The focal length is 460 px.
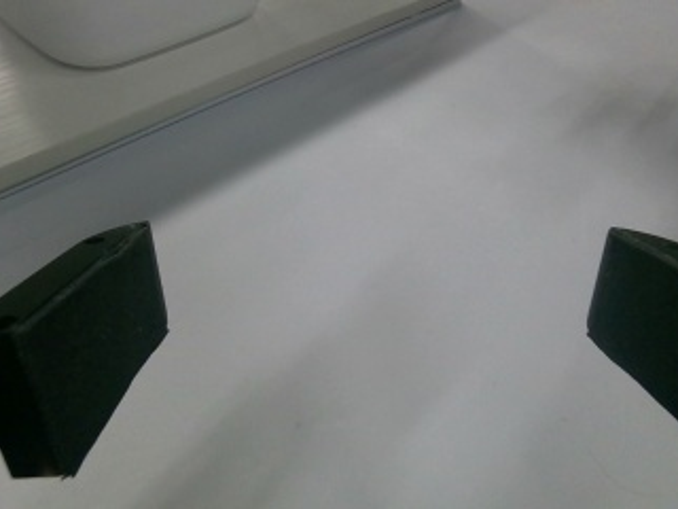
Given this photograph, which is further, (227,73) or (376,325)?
(227,73)

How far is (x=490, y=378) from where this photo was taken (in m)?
0.163

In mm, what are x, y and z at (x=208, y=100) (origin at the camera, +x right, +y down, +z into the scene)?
(-62, -73, 218)

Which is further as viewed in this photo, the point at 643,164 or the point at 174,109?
the point at 643,164

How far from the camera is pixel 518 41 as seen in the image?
0.309m

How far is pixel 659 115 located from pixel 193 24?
0.277 metres

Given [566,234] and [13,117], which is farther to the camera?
[566,234]

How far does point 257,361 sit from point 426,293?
2.75 inches

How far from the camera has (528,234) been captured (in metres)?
0.206

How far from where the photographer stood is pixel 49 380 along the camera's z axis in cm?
6.3

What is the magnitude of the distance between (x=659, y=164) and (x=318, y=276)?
0.684 ft

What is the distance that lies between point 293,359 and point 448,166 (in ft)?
0.409

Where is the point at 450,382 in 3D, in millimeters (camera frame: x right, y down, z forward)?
(39, 45, 159)

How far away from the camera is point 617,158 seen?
9.79 inches

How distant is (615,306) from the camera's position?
0.287ft

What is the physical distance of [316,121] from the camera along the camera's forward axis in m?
0.230

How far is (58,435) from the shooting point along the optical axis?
0.065m
